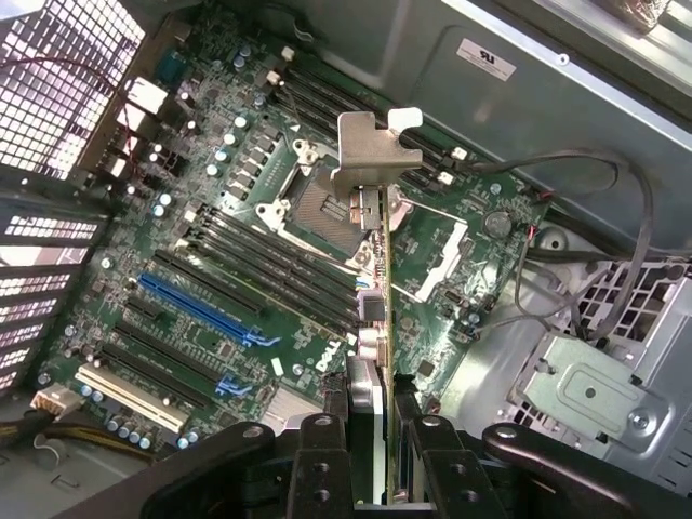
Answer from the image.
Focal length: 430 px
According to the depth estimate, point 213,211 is 31.7 centimeters from the camera.
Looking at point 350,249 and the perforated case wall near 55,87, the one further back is point 350,249.
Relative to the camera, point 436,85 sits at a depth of 26.8 centimeters.
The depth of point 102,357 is 31.6 centimeters.
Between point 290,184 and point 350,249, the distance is 6.6 centimeters.
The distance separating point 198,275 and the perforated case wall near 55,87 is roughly 14.4 centimeters.
